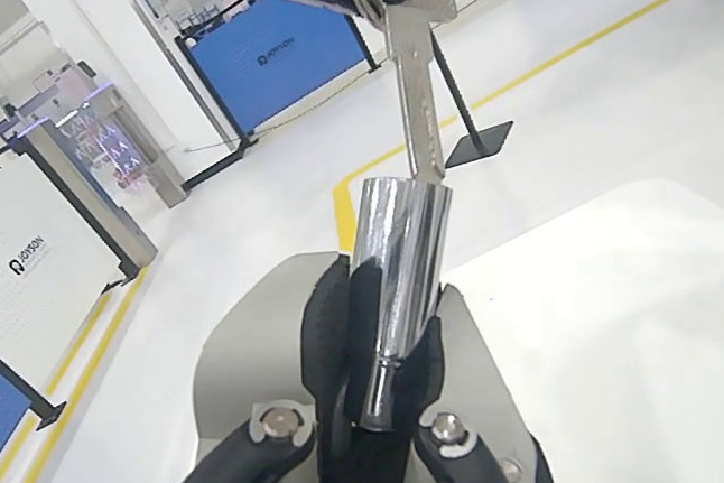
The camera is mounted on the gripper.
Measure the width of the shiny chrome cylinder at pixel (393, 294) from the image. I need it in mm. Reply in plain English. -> Width-wise, the shiny chrome cylinder at pixel (393, 294) comes in at 18 millimeters.
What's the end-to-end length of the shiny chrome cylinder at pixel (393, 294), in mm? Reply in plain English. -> Taking its longest dimension, the shiny chrome cylinder at pixel (393, 294) measures about 51 millimeters.
